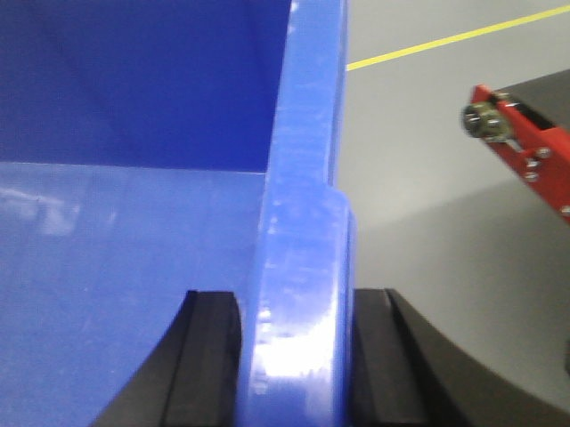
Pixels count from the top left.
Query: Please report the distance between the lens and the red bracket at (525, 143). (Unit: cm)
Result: 70 centimeters
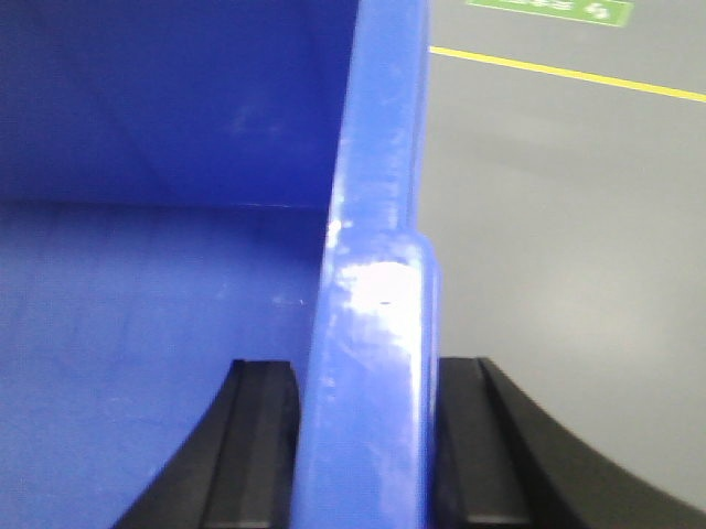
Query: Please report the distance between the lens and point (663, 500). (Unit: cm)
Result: 7 centimeters
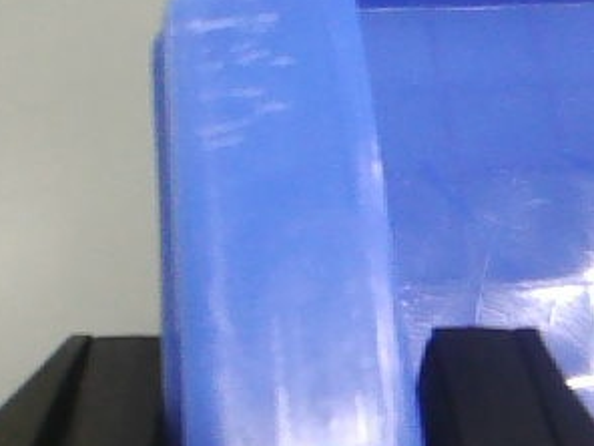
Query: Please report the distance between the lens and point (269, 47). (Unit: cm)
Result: 10 centimeters
